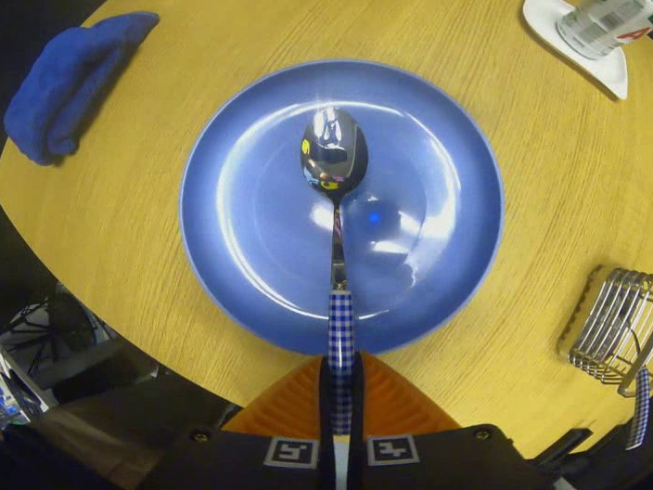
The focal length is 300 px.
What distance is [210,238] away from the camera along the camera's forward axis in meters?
0.198

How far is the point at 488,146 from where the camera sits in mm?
162

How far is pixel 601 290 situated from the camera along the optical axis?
0.552ft

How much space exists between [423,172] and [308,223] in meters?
0.088

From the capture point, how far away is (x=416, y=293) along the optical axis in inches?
7.72

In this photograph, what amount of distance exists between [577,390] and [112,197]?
0.507 meters

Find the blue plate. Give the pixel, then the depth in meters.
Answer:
[262, 264], 0.207 meters

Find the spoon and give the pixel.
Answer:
(335, 161)

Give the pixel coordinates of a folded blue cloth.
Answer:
(68, 83)

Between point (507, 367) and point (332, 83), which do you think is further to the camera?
point (507, 367)

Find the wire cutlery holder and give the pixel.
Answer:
(624, 324)

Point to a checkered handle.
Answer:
(640, 408)

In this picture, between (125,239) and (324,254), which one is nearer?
(324,254)

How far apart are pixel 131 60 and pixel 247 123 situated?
0.204m

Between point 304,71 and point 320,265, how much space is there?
15.1 cm

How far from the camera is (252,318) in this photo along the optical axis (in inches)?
7.53

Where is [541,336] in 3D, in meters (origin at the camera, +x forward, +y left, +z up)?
(0.198, -0.178, -0.090)

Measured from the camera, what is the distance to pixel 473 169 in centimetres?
17.7

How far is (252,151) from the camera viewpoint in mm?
197

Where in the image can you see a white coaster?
[546,17]

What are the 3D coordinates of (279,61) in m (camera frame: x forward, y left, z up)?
(0.201, 0.040, 0.168)

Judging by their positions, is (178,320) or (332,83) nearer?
(332,83)

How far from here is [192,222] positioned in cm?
18.7
